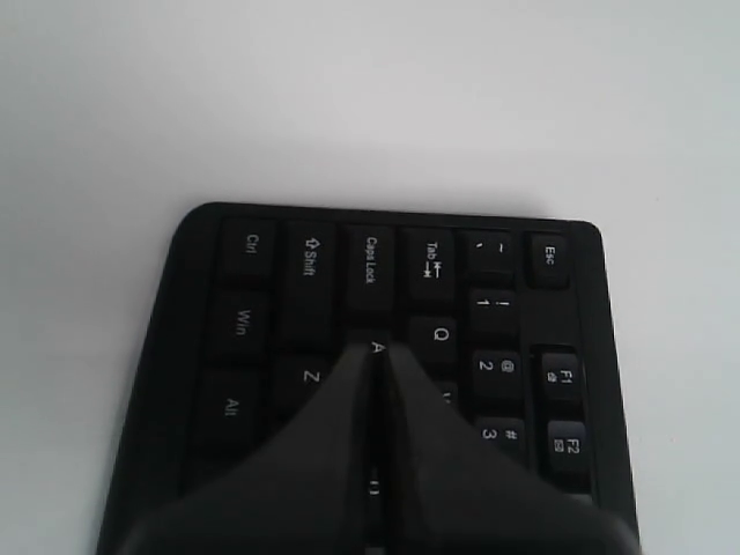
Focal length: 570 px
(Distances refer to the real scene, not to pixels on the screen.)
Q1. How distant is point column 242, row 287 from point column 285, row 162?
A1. 5.6 cm

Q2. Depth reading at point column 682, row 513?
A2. 17.8 cm

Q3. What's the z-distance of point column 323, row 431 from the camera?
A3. 7.9 cm

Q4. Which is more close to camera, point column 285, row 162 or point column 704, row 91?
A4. point column 285, row 162

